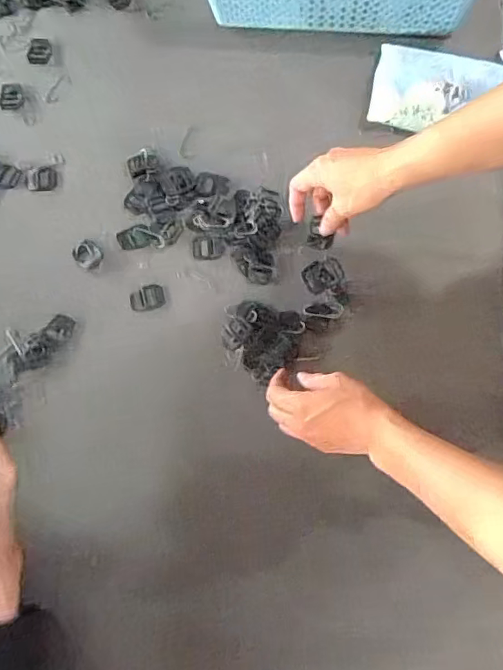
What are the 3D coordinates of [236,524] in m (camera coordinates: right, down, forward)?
(-0.013, 0.199, 0.536)

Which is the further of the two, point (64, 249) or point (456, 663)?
point (64, 249)

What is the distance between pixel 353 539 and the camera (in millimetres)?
527

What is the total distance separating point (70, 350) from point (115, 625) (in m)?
0.291

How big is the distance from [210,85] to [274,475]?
19.64 inches

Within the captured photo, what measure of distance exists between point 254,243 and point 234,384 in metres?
0.168

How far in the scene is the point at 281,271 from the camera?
0.596 meters

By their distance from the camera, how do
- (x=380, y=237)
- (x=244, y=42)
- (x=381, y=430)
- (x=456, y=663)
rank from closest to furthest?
(x=381, y=430) < (x=456, y=663) < (x=380, y=237) < (x=244, y=42)

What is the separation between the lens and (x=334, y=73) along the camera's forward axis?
0.667 metres

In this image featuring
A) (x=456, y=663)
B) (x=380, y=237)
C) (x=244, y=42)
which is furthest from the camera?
(x=244, y=42)

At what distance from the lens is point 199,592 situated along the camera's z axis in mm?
523

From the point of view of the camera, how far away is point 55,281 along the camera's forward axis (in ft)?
2.039

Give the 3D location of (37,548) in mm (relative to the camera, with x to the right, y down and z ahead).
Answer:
(-207, 210, 523)

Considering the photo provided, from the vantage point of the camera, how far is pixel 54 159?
2.165 ft

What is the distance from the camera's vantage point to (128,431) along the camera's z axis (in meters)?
0.551

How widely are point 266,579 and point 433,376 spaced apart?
0.923 ft

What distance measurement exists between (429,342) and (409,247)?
0.121 metres

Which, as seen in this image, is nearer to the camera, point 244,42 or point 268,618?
point 268,618

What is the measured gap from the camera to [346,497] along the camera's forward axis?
0.538 m

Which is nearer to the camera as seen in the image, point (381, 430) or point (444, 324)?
point (381, 430)

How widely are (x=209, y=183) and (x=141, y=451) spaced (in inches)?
12.88

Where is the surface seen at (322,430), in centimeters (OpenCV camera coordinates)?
(6.4, 8.4, 43.8)

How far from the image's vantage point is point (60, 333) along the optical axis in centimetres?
60.2
